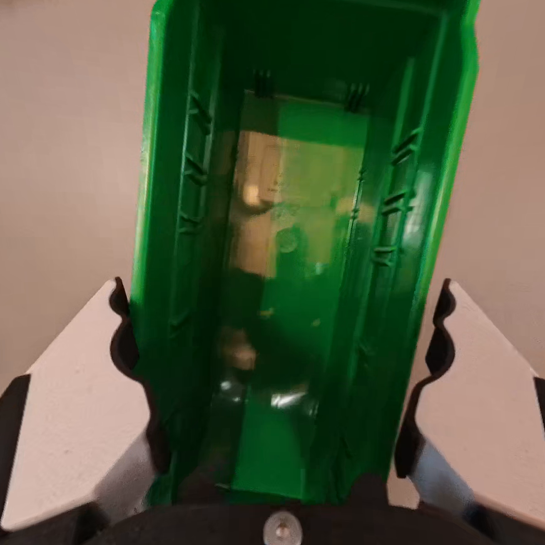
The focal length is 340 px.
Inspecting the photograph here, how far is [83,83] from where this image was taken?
0.712 ft

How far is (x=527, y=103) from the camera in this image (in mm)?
207

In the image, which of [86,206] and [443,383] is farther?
[86,206]

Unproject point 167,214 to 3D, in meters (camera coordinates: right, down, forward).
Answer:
(-0.039, -0.021, 0.130)

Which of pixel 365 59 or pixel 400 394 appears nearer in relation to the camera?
pixel 400 394

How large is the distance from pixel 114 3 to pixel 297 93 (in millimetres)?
121

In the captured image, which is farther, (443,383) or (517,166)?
(517,166)

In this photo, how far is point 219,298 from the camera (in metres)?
0.204

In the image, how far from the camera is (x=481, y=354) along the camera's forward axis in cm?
8.5

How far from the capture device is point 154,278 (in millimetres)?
125

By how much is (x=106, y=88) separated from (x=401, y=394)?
0.774 ft

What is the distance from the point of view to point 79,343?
0.090 metres

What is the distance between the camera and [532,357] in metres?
0.216

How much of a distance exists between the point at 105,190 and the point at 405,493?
0.293 metres

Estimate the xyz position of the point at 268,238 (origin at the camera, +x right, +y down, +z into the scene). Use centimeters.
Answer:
(-0.2, -1.9, 20.5)

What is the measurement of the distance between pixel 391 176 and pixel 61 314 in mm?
221

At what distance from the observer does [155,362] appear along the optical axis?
0.132 m
